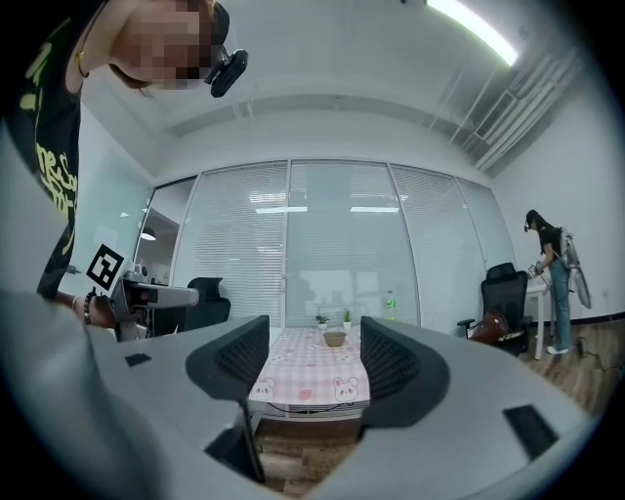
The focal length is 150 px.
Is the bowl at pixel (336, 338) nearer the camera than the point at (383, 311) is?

Yes

